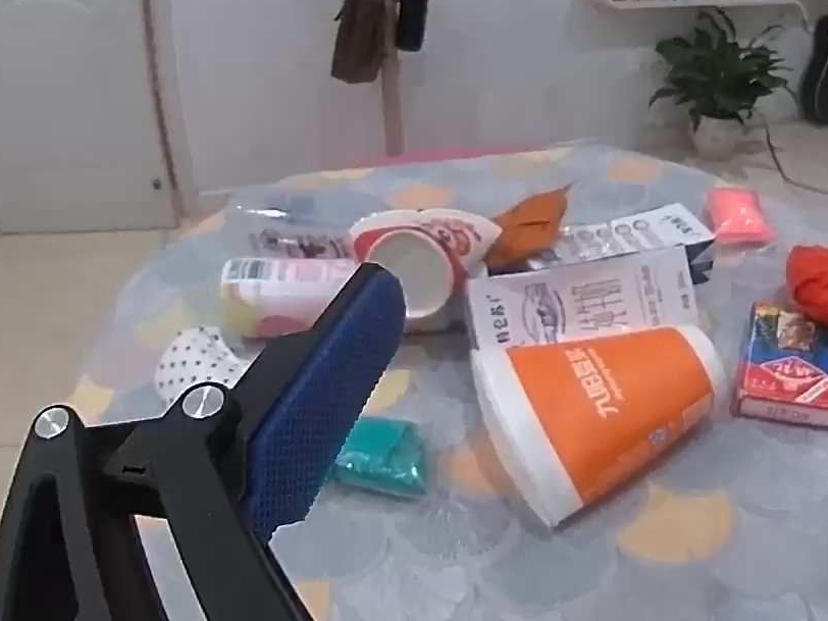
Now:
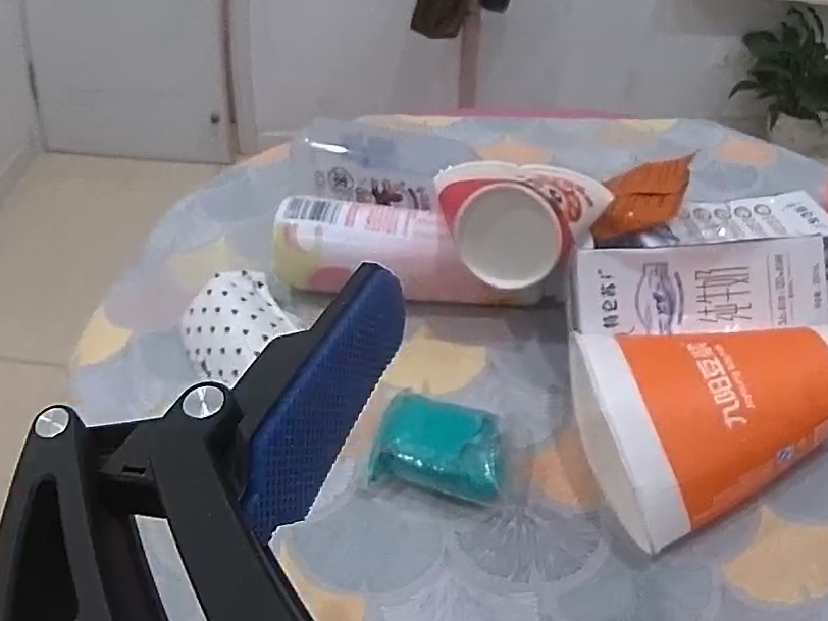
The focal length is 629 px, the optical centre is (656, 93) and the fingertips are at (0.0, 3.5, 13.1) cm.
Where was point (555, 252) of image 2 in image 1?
[448, 284]
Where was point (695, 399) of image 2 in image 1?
[574, 396]
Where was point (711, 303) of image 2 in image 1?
[589, 313]
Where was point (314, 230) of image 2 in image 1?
[253, 287]
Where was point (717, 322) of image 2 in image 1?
[597, 329]
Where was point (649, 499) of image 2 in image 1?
[541, 481]
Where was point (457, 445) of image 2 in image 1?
[385, 451]
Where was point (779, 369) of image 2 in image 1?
[645, 365]
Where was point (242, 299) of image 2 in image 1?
[203, 351]
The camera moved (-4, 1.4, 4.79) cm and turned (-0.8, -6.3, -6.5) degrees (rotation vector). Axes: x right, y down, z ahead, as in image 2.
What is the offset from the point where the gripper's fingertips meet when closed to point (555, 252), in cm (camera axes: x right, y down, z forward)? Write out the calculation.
In image 1: (448, 284)
Lens distortion: too large to triangulate
Depth by eye ≈ 27.2 cm
Right of the camera ≈ -4.5 cm
Down from the camera ≈ 7.1 cm
From the fingertips = (right, down, depth) − fingertips = (-4.5, 7.1, 27.2) − (0.0, 3.5, 13.1) = (-4.5, 3.6, 14.1) cm
Is that point where the fingertips would close? no
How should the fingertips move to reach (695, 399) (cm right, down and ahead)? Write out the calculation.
In image 1: (574, 396)
Lens distortion: too large to triangulate
Depth by eye ≈ 22.3 cm
Right of the camera ≈ 1.5 cm
Down from the camera ≈ 11.8 cm
From the fingertips = (right, down, depth) − fingertips = (1.5, 11.8, 22.3) − (0.0, 3.5, 13.1) = (1.5, 8.3, 9.2) cm
Is that point where the fingertips would close? no
